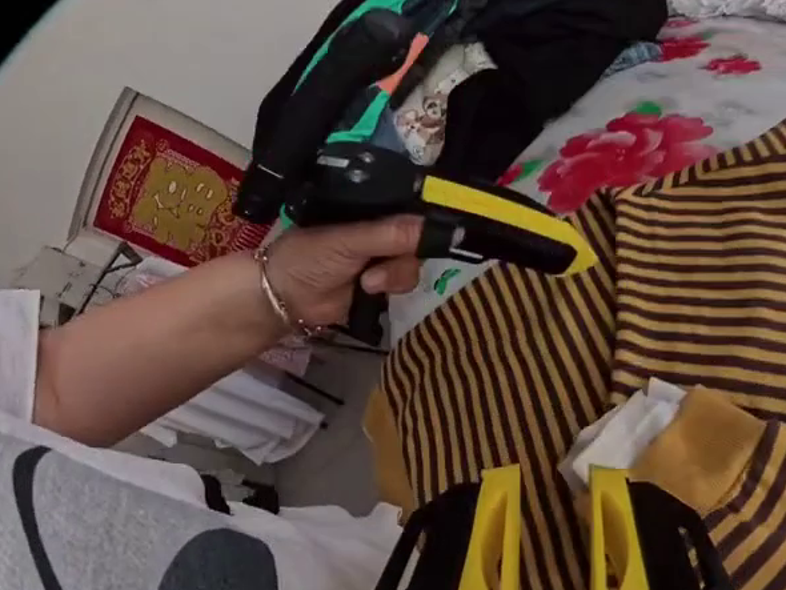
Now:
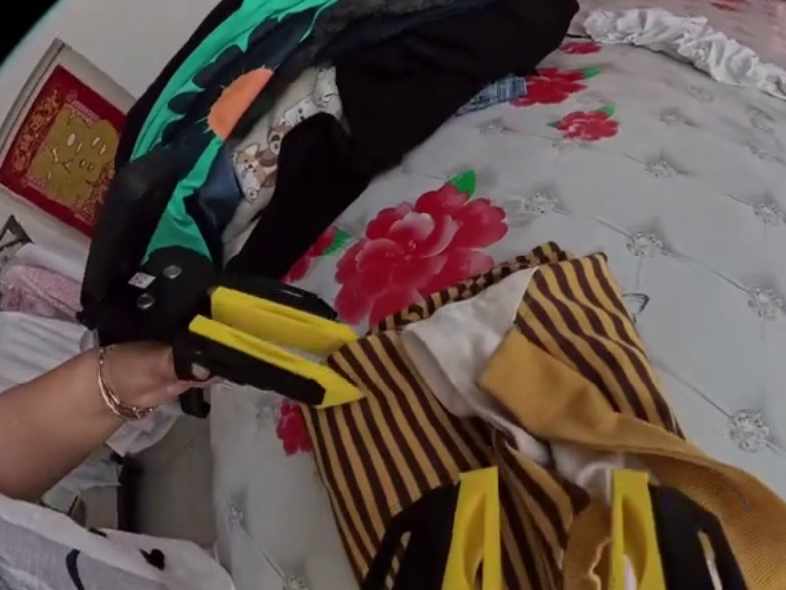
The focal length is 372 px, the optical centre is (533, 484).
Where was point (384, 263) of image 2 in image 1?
[593, 168]
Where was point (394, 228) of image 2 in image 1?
[592, 145]
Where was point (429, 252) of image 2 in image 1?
[642, 152]
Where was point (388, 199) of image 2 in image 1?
[572, 131]
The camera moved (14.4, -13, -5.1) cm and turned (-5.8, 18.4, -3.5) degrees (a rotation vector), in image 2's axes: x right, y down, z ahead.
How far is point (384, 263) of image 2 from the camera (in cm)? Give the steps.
In image 1: (593, 168)
Lens distortion: too large to triangulate
Depth by eye ~ 32.7 cm
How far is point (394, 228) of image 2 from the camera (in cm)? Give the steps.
In image 1: (592, 145)
Lens distortion: too large to triangulate
Depth by eye ~ 33.4 cm
